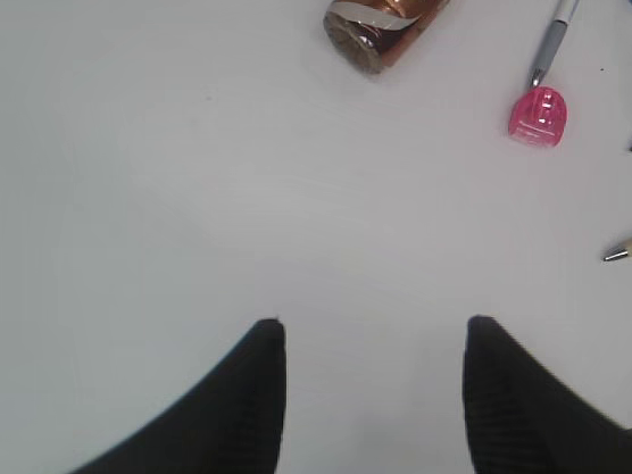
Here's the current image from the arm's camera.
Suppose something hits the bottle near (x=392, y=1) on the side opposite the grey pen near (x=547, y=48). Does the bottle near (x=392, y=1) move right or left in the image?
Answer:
right
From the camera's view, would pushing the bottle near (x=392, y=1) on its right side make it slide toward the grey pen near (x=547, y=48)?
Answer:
no
